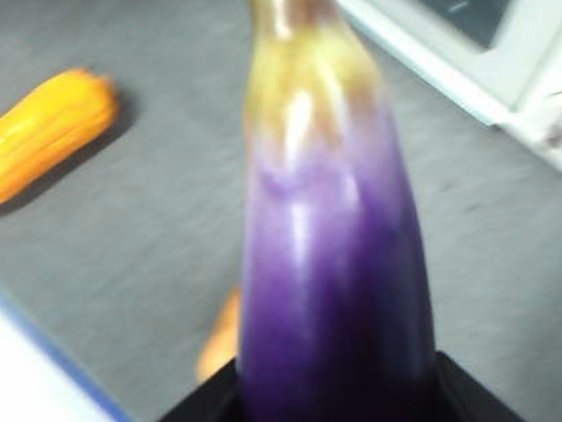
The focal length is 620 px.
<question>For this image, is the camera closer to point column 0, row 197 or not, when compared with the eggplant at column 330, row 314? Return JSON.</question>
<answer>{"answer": false}</answer>
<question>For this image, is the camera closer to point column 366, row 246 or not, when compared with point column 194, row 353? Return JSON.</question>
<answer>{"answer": true}</answer>
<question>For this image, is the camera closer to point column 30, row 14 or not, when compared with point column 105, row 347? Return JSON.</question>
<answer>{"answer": false}</answer>
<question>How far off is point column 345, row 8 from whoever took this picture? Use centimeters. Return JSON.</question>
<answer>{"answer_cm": 46.3}</answer>
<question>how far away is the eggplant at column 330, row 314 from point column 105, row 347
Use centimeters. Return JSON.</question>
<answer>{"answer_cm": 35.2}</answer>
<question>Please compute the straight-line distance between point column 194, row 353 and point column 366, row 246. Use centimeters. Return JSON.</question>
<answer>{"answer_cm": 33.6}</answer>
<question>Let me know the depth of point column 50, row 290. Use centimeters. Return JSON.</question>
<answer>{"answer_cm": 42.2}</answer>
